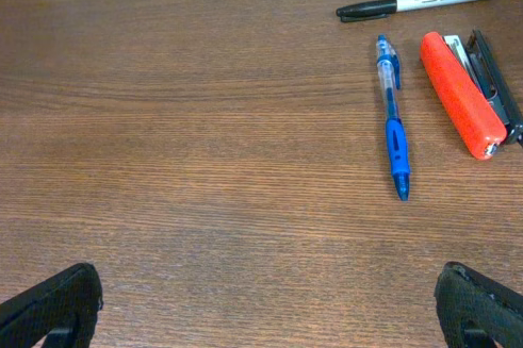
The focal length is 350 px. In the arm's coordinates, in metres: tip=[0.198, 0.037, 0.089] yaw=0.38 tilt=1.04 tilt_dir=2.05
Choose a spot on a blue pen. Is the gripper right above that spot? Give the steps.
Blue pen: at (389, 62)
Where the gripper would land: (301, 328)
Offset right in the picture ≈ 0.073 m
Offset up in the picture ≈ 0.179 m
Picture right, in the arm's axes = (cos(yaw), sin(yaw)) = (cos(0.38), sin(0.38)) = (0.929, 0.371)
Picture up, in the arm's axes = (-sin(yaw), cos(yaw)) = (-0.371, 0.929)
Move = offset right × picture right + offset up × picture up = 0.073 × (0.929, 0.371) + 0.179 × (-0.371, 0.929) = (0.001, 0.193) m
Target = tip + move = (0.198, 0.037) + (0.001, 0.193) = (0.199, 0.230) m
Distance to move = √(0.001² + 0.193²) = 0.193 m
Lined up (within 0.02 m)? 0.193 ≥ 0.02, so no
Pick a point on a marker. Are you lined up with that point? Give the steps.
Marker: at (368, 11)
Where the gripper would land: (301, 328)
Offset right in the picture ≈ 0.067 m
Offset up in the picture ≈ 0.245 m
Picture right, in the arm's axes = (cos(yaw), sin(yaw)) = (cos(0.38), sin(0.38)) = (0.929, 0.371)
Picture up, in the arm's axes = (-sin(yaw), cos(yaw)) = (-0.371, 0.929)
Move = offset right × picture right + offset up × picture up = 0.067 × (0.929, 0.371) + 0.245 × (-0.371, 0.929) = (-0.029, 0.252) m
Target = tip + move = (0.198, 0.037) + (-0.029, 0.252) = (0.169, 0.289) m
Distance to move = √((-0.029)² + 0.252²) = 0.254 m
Lined up (within 0.02 m)? 0.254 ≥ 0.02, so no
